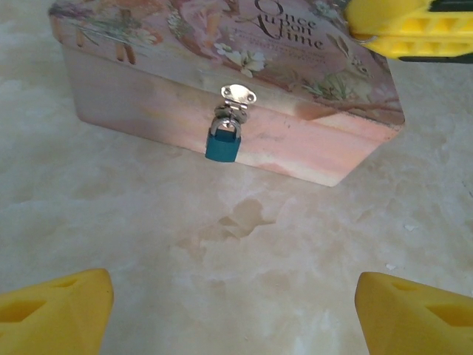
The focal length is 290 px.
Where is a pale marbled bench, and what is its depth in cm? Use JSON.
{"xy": [111, 222], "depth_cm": 19.9}
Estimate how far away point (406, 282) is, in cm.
8.2
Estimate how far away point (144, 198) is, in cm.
21.4
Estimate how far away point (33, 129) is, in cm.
22.0
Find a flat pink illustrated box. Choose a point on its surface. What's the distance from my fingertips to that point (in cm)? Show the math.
Where the fingertips would meet: at (234, 286), depth ≈ 9.4 cm
Flat pink illustrated box: at (148, 111), depth ≈ 21.6 cm
Forward = object depth - fingertip depth = 21.6 - 9.4 = 12.2 cm
Right of the fingertips ≈ -6.3 cm
Down from the fingertips ≈ -8.5 cm
Total distance = sqrt(forward^2 + right^2 + down^2) = sqrt(12.2^2 + (-6.3)^2 + (-8.5)^2) = 16.1 cm
